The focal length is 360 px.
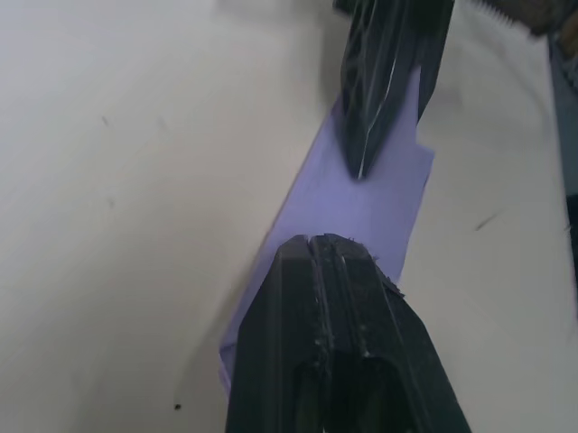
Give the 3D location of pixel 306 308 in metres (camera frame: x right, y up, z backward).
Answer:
(0.003, -0.016, -0.062)

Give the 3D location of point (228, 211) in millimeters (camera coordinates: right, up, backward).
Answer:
(-20, 1, -117)

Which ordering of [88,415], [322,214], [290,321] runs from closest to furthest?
[290,321] < [88,415] < [322,214]

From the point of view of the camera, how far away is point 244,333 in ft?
0.220

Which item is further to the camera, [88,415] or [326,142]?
[326,142]

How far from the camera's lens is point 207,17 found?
0.496ft

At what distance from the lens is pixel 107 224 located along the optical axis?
0.107 meters

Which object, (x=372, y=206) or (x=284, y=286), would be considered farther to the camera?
(x=372, y=206)

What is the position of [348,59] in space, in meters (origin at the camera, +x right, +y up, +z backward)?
(0.021, 0.055, -0.124)

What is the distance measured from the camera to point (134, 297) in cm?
10.1

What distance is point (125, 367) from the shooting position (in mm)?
92

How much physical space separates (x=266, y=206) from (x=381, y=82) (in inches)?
2.16

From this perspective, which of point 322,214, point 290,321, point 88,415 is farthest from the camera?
point 322,214

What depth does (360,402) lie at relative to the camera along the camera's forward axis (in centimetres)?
5.6

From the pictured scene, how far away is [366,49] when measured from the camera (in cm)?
11.6

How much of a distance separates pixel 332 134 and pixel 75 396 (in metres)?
0.112

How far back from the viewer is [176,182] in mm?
117

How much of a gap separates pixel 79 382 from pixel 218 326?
3.7 cm

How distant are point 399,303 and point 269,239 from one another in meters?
0.054

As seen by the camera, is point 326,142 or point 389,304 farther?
point 326,142

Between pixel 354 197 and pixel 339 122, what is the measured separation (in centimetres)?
3.3

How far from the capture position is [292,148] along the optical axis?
0.426 feet

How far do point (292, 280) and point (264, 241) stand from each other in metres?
0.047
